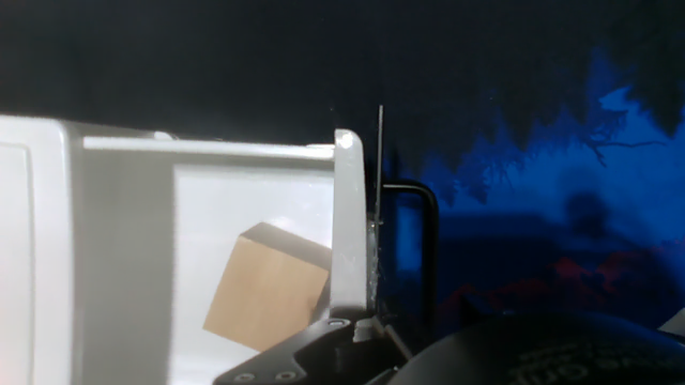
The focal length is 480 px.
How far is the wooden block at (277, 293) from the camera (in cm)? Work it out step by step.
True span ≈ 4.8 cm
Edges: (224, 272), (314, 308)
Apparent span = √((314 - 224)² + (308 - 272)²) = 97 px
Depth = focal length × true span / apparent span = 480 × 4.8 / 97 = 23.8 cm
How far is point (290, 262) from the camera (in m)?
0.234
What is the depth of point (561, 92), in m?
0.369
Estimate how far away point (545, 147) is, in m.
0.372
